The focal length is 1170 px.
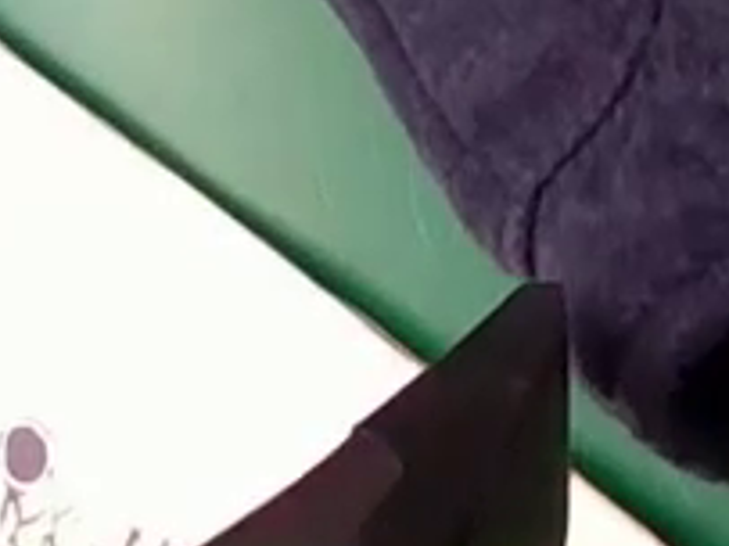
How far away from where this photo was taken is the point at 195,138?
0.270 meters

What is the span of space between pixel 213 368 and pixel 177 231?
31 mm

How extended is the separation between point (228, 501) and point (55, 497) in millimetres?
53

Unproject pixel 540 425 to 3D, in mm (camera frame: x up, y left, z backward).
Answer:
(-10, -12, -80)

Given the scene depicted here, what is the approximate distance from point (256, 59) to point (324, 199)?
0.115 feet

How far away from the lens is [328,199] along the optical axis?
0.248 m

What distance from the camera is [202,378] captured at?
0.887ft

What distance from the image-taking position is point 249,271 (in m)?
0.260

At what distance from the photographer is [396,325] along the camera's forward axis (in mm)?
240

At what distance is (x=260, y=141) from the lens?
0.259 m

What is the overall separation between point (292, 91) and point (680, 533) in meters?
0.119

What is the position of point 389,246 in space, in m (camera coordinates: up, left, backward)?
(0.006, -0.006, -0.240)

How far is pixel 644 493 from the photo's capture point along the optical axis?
0.210 metres

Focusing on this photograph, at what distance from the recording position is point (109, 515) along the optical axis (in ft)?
0.951

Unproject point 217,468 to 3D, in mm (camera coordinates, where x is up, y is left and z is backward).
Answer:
(-41, 30, -269)

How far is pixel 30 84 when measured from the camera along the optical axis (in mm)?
296

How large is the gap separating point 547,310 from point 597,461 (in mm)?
128
